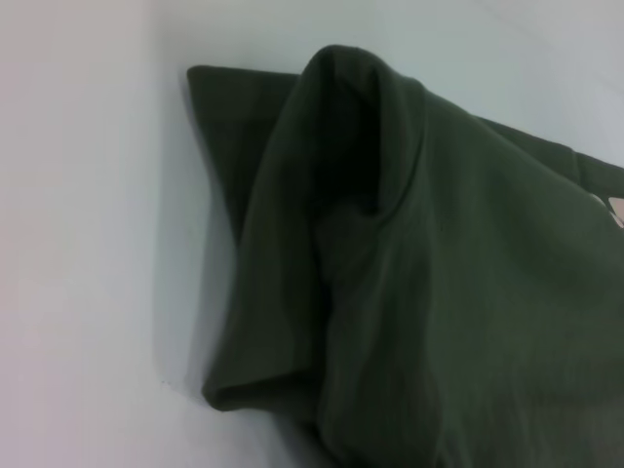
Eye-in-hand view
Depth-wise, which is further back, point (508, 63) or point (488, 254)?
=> point (508, 63)
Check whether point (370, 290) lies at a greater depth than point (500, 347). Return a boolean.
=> false
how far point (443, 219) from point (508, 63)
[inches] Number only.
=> 7.6
